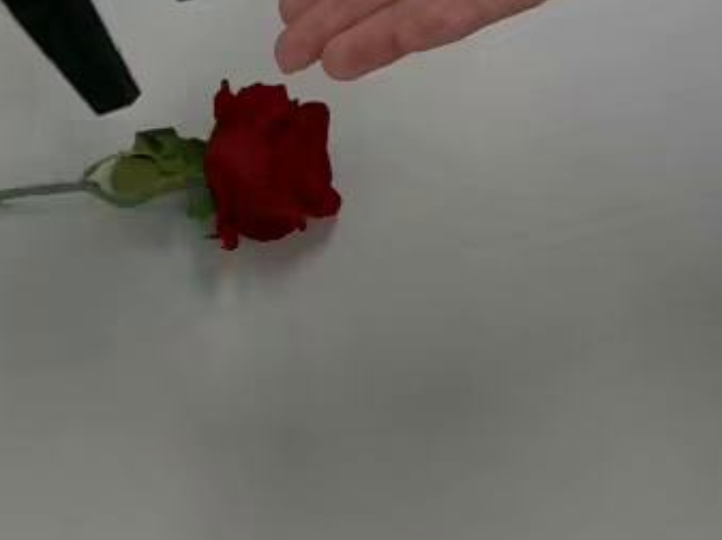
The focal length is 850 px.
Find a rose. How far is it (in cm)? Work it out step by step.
Position in the image: (262, 161)
Endpoints: (259, 84), (278, 237)
Size in the image = √((278 − 259)² + (237 − 84)²) = 154 px
Physical size ≈ 8.3 cm
Distance from the camera = focal length × physical size ÷ size in the image = 850 × 8.3 ÷ 154 = 45.8 cm
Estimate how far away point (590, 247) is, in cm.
44.0
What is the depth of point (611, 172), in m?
0.46
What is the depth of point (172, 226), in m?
0.48
